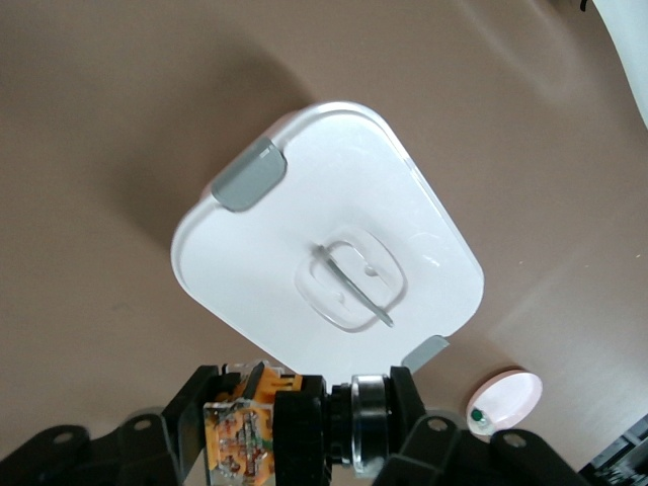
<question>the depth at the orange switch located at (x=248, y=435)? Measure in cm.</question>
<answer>13.0 cm</answer>
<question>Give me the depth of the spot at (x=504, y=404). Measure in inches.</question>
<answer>33.2 in</answer>
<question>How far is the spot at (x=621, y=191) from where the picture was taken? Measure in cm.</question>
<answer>66.8 cm</answer>
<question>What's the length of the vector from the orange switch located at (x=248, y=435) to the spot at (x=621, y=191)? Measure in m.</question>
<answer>0.773 m</answer>
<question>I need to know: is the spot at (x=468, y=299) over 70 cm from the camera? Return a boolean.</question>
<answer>false</answer>
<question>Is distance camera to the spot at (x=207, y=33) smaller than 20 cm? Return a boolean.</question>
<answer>false</answer>
